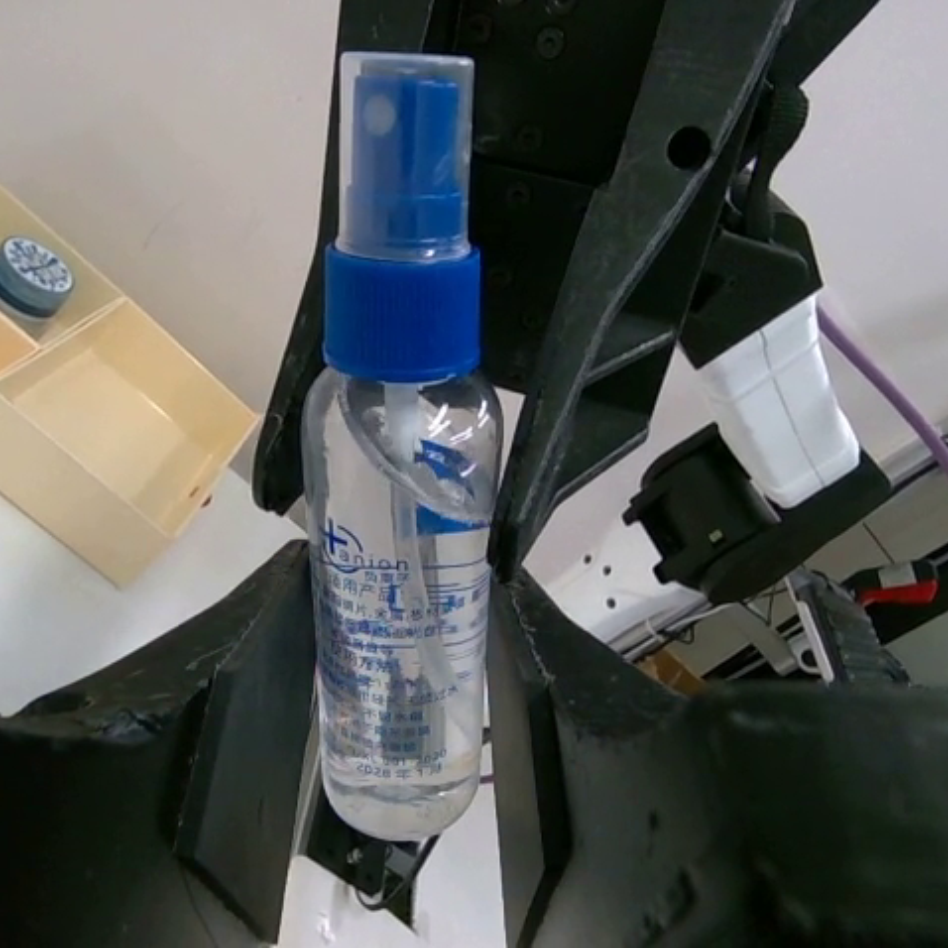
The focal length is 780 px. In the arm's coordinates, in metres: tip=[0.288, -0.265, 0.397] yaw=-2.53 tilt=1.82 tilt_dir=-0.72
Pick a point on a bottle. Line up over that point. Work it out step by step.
Bottle: pixel (397, 673)
Going straight down, the gripper lands at: (400, 566)
Error right in the picture ≈ 0.001 m
Error up in the picture ≈ -0.029 m
Picture right, in the arm's axes = (cos(yaw), sin(yaw)) = (cos(-2.53), sin(-2.53)) = (-0.819, -0.574)
Picture up, in the arm's axes = (-sin(yaw), cos(yaw)) = (0.574, -0.819)
Move = error right × picture right + error up × picture up = 0.001 × (-0.819, -0.574) + (-0.029) × (0.574, -0.819) = (-0.017, 0.023) m
Goal = tip + move = (0.288, -0.265) + (-0.017, 0.023) = (0.271, -0.242) m
Distance to move = √((-0.017)² + 0.023²) = 0.029 m
Lined up before the move (within 0.02 m)? 0.029 ≥ 0.02, so no
